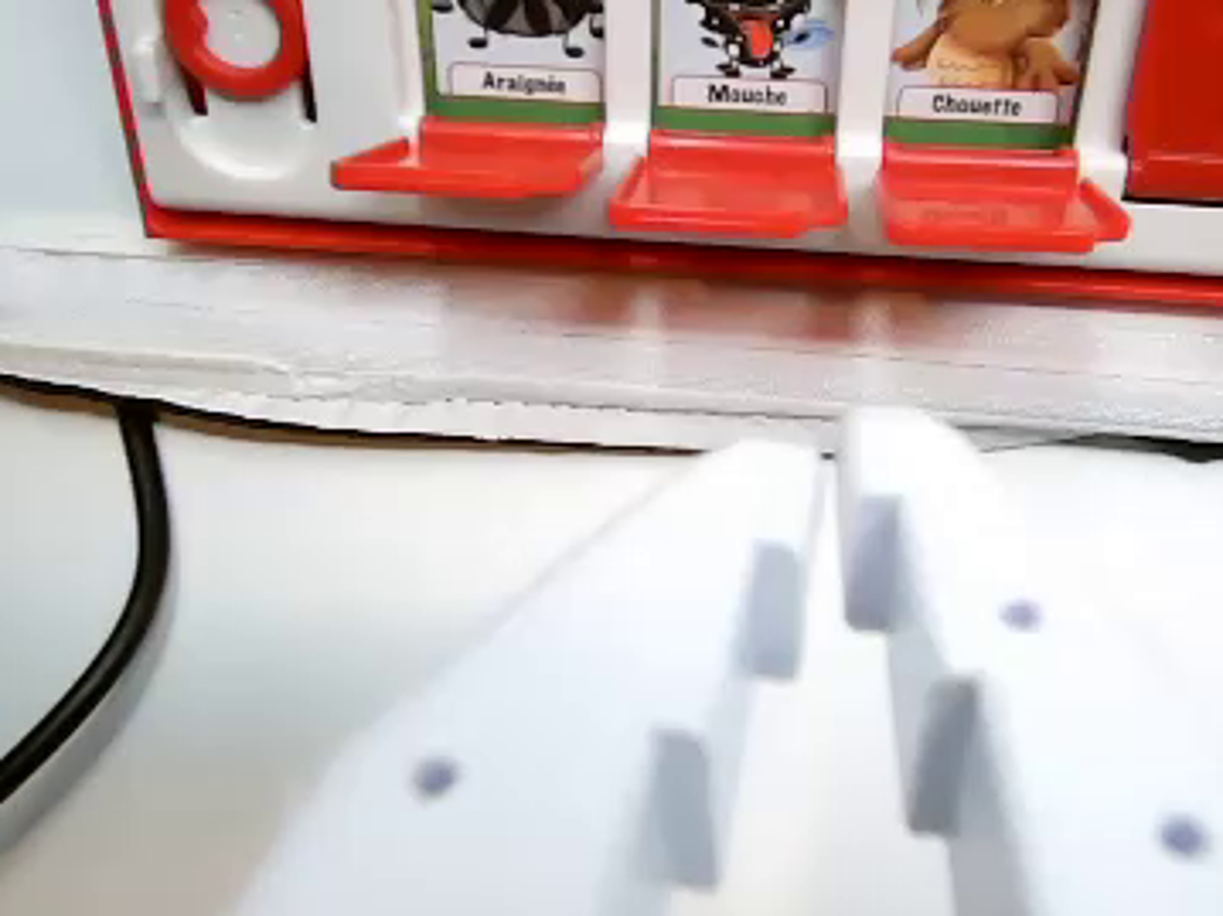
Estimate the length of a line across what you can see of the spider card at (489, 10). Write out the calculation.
Physical size ~ 2.6 cm
Edge pixels: (417, 10), (601, 10)
Apparent size = 601 - 417 = 184 px
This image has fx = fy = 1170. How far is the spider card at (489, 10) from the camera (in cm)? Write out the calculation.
Depth = focal length * physical size / apparent size = 1170 * 2.6 / 184 = 16.5 cm
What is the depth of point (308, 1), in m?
0.157
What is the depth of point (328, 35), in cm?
15.9
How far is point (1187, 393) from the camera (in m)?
0.170
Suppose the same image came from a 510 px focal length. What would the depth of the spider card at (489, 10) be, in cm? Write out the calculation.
Depth = focal length * physical size / apparent size = 510 * 2.6 / 184 = 7.2 cm
